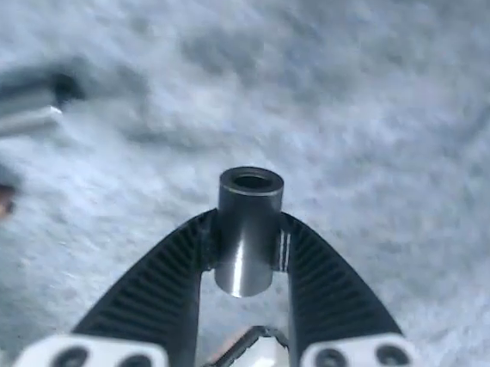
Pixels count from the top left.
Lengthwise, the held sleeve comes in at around 1.5 inches.
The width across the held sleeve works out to 0.8 inches.
